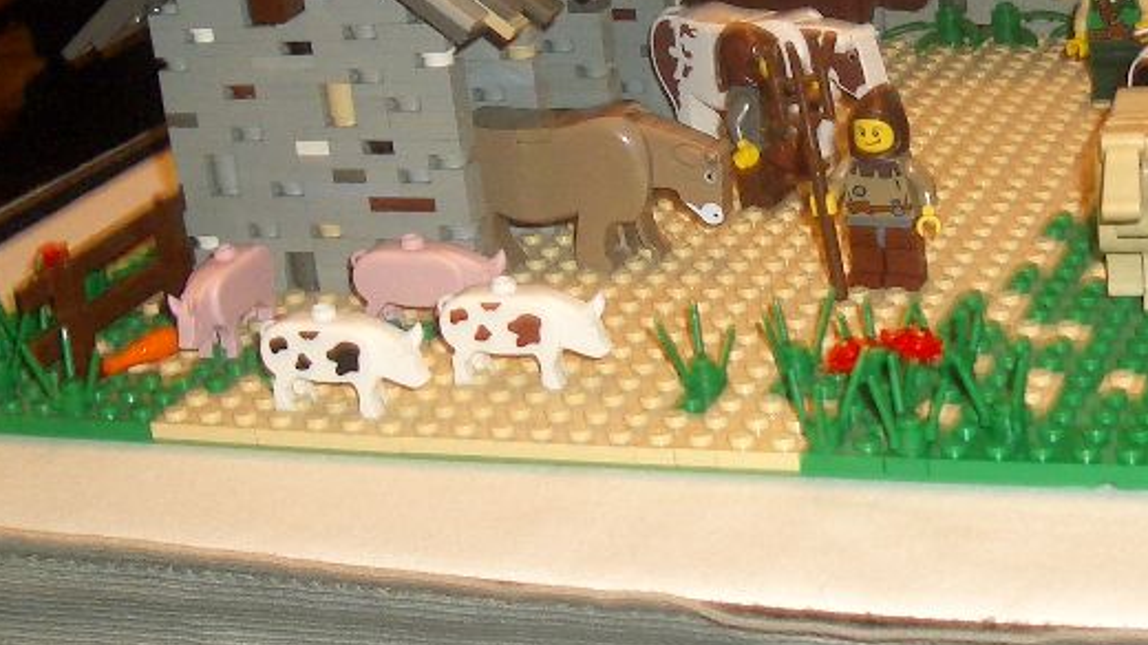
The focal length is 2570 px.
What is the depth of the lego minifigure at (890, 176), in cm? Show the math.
Endpoints: (879, 86), (899, 291)
Actual span ≈ 4.3 cm
Span in pixels = √((899 − 879)² + (291 − 86)²) = 206 px
Depth = focal length × actual span ÷ span in pixels = 2570 × 4.3 ÷ 206 = 53.6 cm
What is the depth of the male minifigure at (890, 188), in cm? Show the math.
Endpoints: (872, 88), (893, 291)
Actual span ≈ 4.2 cm
Span in pixels = √((893 − 872)² + (291 − 88)²) = 204 px
Depth = focal length × actual span ÷ span in pixels = 2570 × 4.2 ÷ 204 = 52.9 cm
